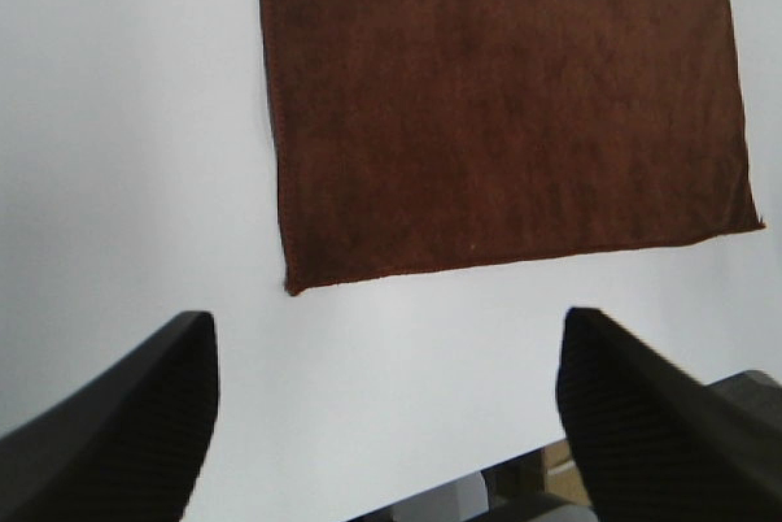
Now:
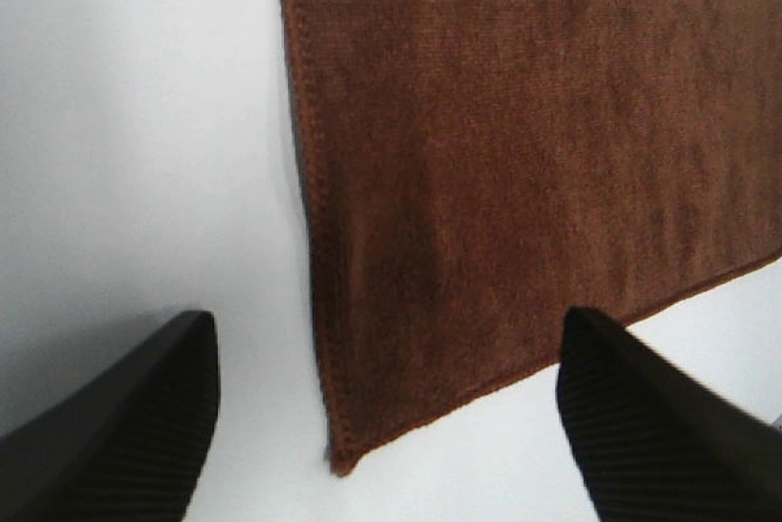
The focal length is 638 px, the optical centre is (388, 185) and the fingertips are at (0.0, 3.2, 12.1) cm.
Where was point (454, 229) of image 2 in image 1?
[374, 169]
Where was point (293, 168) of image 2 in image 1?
[267, 119]
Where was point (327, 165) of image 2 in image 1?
[287, 119]
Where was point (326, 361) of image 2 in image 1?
[283, 227]
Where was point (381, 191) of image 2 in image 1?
[321, 138]
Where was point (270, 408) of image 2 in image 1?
[250, 246]
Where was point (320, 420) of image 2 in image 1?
[281, 262]
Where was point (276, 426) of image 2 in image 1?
[253, 257]
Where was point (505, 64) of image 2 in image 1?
[413, 75]
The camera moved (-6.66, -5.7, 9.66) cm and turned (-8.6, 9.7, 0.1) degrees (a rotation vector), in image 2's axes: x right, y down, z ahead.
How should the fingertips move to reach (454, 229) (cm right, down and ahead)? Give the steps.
Same point in image 1: (374, 169)
Lens distortion: small
Without the rotation = (374, 169) rotated by (8.6, -9.7, -0.1) degrees = (263, 71)
Parallax in x = 263 - 454 = -191 px
Pixels from centre = 263 - 388 = -125 px
Depth = (focal length * move right - pixels from centre * move ahead) / parallax = (638 * (-6.66) - (-125) * 9.66) / (-191) = (-4249.08 - (-1207.5)) / (-191) = -3041.58 / (-191) = 15.9 cm
Right of the camera = (x - centre x) * depth / focal length = (454 - 388) * 15.9 / 638 = 1.6 cm
Down from the camera = (y - centre y) * depth / focal length = (229 - 185) * 15.9 / 638 = 1.1 cm
From the fingertips = (right, down, depth) - fingertips = (1.6, 1.1, 15.9) - (0.0, 3.2, 12.1) = (1.6, -2.1, 3.8) cm
Between the fingers? no
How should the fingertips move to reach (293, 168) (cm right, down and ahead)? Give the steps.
Same point in image 1: (267, 119)
Lens distortion: small
Without the rotation = (267, 119) rotated by (8.6, -9.7, -0.1) degrees = (145, 14)
Parallax in y = 14 - 168 = -154 px
Pixels from centre = 14 - 185 = -171 px
Depth = (focal length * move down - pixels from centre * move ahead) / parallax = (638 * (-5.7) - (-171) * 9.66) / (-154) = (-3636.6 - (-1651.86)) / (-154) = -1984.74 / (-154) = 12.9 cm
Right of the camera = (x - centre x) * depth / focal length = (293 - 388) * 12.9 / 638 = -1.9 cm
Down from the camera = (y - centre y) * depth / focal length = (168 - 185) * 12.9 / 638 = -0.3 cm
From the fingertips = (right, down, depth) - fingertips = (-1.9, -0.3, 12.9) - (0.0, 3.2, 12.1) = (-1.9, -3.5, 0.8) cm
Between the fingers? no
